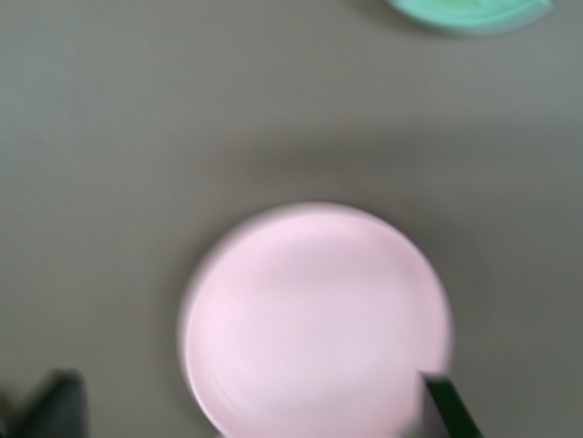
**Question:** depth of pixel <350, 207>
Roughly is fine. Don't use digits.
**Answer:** four hundred thirty-nine millimetres

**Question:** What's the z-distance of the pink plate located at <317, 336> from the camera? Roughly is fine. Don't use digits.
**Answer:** four hundred forty-five millimetres

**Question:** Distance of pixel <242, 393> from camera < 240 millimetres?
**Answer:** no

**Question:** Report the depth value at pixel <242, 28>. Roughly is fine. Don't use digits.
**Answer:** four hundred four millimetres

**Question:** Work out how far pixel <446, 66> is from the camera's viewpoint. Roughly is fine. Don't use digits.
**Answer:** four hundred thirty millimetres

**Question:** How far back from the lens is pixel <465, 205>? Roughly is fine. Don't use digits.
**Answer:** four hundred fifty-two millimetres

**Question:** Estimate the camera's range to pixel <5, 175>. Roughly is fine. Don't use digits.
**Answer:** three hundred ninety-eight millimetres

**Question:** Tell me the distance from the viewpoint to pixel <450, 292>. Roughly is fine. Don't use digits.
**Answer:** four hundred sixty-three millimetres

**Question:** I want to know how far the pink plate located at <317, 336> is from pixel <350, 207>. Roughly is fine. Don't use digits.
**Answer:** one hundred three millimetres

